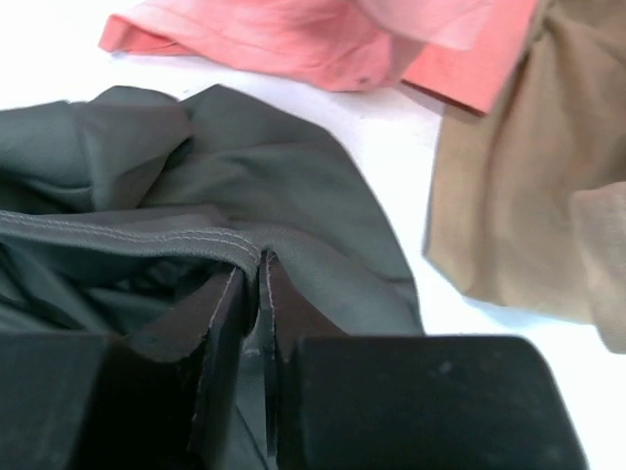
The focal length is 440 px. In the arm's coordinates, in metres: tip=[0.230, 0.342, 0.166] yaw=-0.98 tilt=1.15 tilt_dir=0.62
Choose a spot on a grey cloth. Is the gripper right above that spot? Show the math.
Grey cloth: pixel (208, 163)
Going straight down, the gripper lands at: (253, 262)
Offset right in the image ≈ -0.043 m
Offset up in the image ≈ 0.082 m
Image right, in the arm's axes = (cos(yaw), sin(yaw)) = (cos(-0.98), sin(-0.98)) = (0.557, -0.830)
Image up, in the arm's axes = (-sin(yaw), cos(yaw)) = (0.830, 0.557)
Move = offset right · image right + offset up · image up = -0.043 · (0.557, -0.830) + 0.082 · (0.830, 0.557) = (0.044, 0.081) m
New position = tip + move = (0.230, 0.342) + (0.044, 0.081) = (0.274, 0.423) m
Length of the move = √(0.044² + 0.081²) = 0.092 m
Lined up (within 0.02 m)? 0.092 ≥ 0.02, so no
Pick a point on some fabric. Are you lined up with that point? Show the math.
Fabric: pixel (263, 13)
Going straight down, the gripper lands at: (253, 262)
Offset right in the image ≈ -0.010 m (measured parallel to the ground, though from here the point appears right of the landing spot)
Offset up in the image ≈ 0.206 m
Image right, in the arm's axes = (cos(yaw), sin(yaw)) = (cos(-0.98), sin(-0.98)) = (0.557, -0.830)
Image up, in the arm's axes = (-sin(yaw), cos(yaw)) = (0.830, 0.557)
Move = offset right · image right + offset up · image up = -0.010 · (0.557, -0.830) + 0.206 · (0.830, 0.557) = (0.165, 0.123) m
New position = tip + move = (0.230, 0.342) + (0.165, 0.123) = (0.395, 0.465) m
Length of the move = √(0.165² + 0.123²) = 0.206 m
Lined up (within 0.02 m)? 0.206 ≥ 0.02, so no
